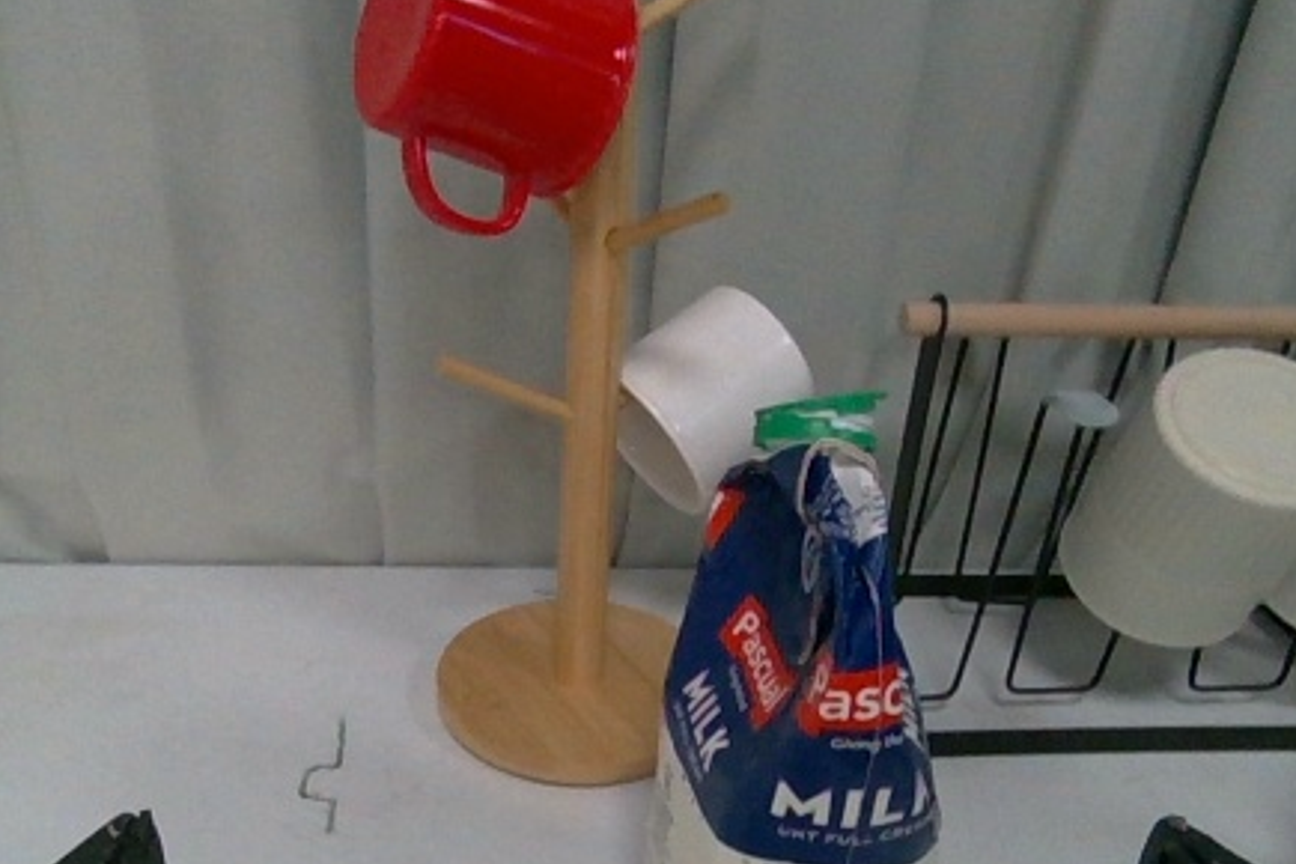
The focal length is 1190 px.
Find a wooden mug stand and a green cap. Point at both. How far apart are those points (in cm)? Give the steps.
Wooden mug stand: at (543, 683), depth ≈ 52.7 cm
Green cap: at (841, 415), depth ≈ 29.8 cm
Difference across the image ≈ 11.3 cm
Depth difference = 52.7 - 29.8 = 22.9 cm
Distance = sqrt(difference across the image^2 + depth difference^2) = sqrt(11.3^2 + 22.9^2) = 25.5 cm
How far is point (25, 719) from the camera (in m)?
0.524
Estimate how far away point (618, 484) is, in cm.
60.2
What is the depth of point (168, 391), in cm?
55.3
